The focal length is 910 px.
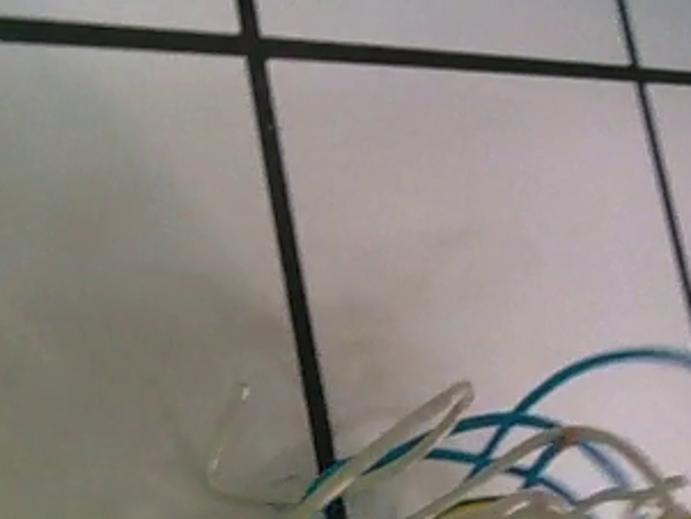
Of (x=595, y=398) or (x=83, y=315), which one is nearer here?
(x=83, y=315)

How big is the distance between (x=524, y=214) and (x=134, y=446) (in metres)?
0.087

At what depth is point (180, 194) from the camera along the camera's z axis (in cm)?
13.7

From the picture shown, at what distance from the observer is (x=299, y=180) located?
149 mm

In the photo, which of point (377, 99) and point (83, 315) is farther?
point (377, 99)

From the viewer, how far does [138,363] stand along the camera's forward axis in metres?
0.128

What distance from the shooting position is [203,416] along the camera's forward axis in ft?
0.432

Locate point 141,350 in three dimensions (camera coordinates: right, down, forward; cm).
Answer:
(-2.8, 1.2, 12.9)

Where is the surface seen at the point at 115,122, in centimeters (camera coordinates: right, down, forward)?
(-3.3, -2.0, 13.4)

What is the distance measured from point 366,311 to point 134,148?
0.045 metres

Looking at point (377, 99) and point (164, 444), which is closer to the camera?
point (164, 444)

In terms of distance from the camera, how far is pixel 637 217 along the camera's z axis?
0.193 m

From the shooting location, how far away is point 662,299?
0.193 metres

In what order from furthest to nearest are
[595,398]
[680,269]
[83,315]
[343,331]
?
1. [680,269]
2. [595,398]
3. [343,331]
4. [83,315]

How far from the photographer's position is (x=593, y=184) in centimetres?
18.8

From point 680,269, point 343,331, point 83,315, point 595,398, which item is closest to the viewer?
point 83,315

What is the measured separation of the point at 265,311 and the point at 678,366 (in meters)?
0.099

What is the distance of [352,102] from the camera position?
0.158 meters

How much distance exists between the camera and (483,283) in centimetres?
16.6

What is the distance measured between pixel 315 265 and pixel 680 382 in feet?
0.301

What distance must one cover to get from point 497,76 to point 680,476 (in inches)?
3.57

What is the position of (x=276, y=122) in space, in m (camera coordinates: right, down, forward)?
(-0.011, -0.022, 0.148)

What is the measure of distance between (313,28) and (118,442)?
0.076 meters
